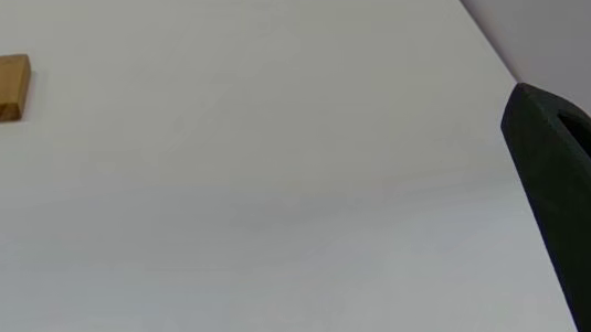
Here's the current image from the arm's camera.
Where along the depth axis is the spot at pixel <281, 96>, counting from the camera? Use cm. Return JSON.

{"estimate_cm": 46}

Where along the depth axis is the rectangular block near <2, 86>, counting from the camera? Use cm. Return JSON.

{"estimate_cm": 43}

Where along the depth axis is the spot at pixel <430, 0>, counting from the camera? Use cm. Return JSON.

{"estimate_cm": 56}

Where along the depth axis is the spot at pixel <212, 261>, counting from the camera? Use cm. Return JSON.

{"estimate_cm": 35}

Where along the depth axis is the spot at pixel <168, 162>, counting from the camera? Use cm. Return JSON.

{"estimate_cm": 40}

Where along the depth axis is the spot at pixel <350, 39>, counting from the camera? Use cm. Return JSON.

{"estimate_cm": 51}

